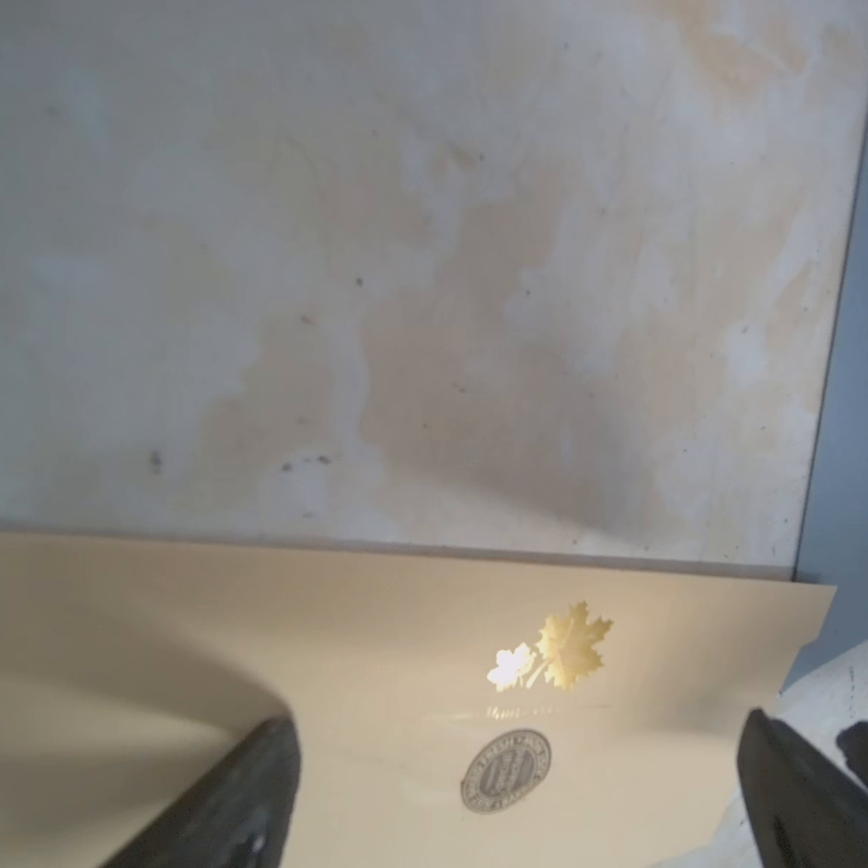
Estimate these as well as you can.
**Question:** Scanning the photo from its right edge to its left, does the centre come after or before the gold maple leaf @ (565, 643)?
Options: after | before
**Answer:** after

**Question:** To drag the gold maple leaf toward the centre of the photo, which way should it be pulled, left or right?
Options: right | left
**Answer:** left

